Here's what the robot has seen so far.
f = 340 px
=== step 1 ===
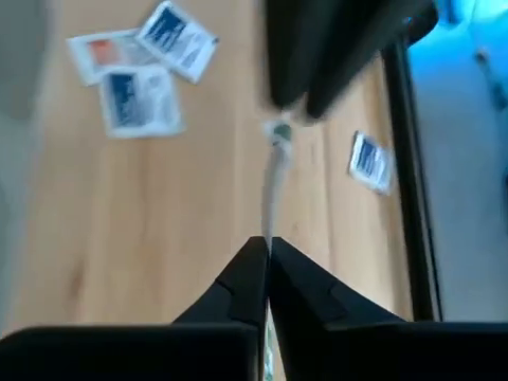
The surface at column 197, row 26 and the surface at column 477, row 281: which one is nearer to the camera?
the surface at column 197, row 26

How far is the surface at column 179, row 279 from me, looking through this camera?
around 8 inches

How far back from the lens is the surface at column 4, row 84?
around 7 inches

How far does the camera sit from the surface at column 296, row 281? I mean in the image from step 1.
around 3 inches

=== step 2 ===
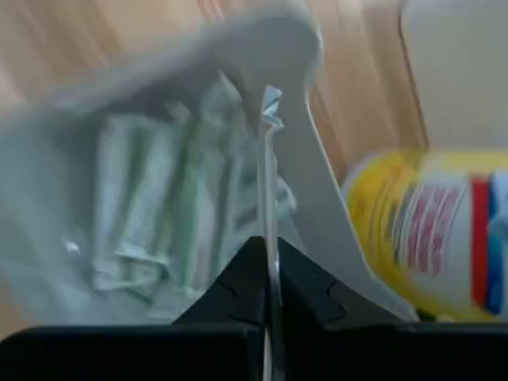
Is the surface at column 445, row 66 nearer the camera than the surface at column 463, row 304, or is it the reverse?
the surface at column 463, row 304

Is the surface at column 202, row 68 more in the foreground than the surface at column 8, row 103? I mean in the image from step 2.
no

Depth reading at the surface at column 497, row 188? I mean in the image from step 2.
around 7 inches

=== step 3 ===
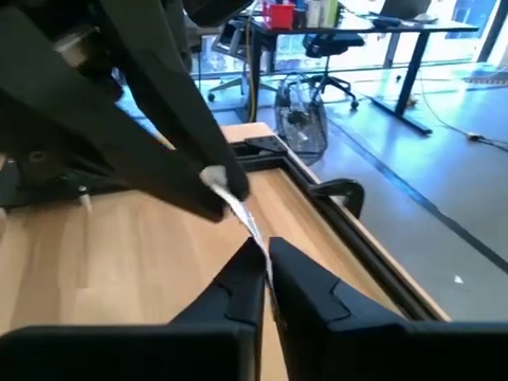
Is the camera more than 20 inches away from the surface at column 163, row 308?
no

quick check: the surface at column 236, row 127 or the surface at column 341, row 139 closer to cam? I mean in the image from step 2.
the surface at column 236, row 127

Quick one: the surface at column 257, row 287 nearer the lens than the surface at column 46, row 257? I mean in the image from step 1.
yes

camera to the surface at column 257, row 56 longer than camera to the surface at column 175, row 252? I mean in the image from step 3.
yes

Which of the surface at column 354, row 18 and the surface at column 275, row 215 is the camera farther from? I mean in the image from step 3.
the surface at column 354, row 18

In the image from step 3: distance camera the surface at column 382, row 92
around 139 inches

